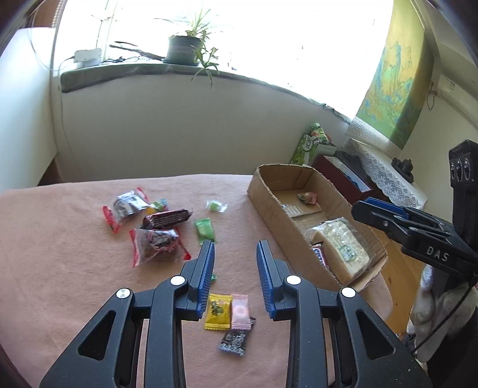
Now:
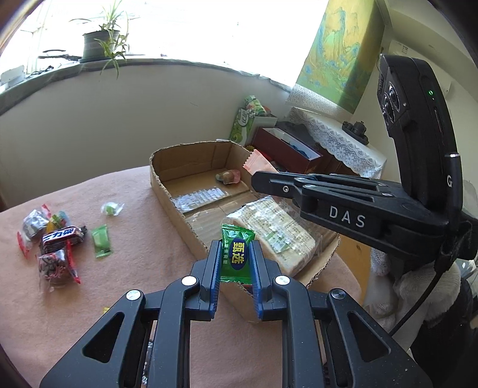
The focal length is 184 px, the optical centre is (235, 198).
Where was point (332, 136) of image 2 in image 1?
[382, 171]
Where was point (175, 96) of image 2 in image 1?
[251, 113]
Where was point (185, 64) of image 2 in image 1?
[264, 85]
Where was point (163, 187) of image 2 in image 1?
[274, 197]
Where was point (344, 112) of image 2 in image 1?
[394, 147]
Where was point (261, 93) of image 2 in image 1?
[324, 121]
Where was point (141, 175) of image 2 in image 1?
[237, 182]
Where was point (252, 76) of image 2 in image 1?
[319, 105]
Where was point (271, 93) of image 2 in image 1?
[333, 123]
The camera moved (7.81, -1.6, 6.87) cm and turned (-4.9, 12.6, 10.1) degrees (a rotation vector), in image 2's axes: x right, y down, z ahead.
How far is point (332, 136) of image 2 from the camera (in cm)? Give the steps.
Same point in image 1: (382, 171)
Lens distortion: too large to triangulate
Depth ≈ 95.2 cm
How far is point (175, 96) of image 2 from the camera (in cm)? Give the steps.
Same point in image 1: (251, 113)
Lens distortion: too large to triangulate
Depth ≈ 61.6 cm
